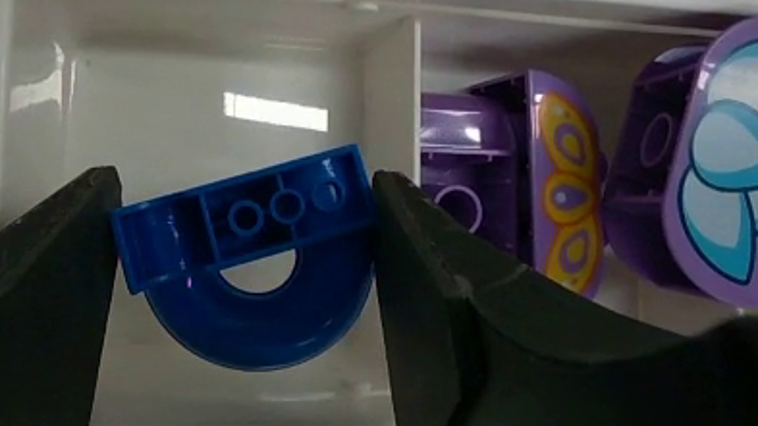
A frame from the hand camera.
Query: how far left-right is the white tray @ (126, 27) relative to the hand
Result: 1.4 inches left.
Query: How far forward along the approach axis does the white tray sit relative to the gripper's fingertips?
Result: 2.1 inches.
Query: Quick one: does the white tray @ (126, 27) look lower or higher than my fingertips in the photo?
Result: Higher.
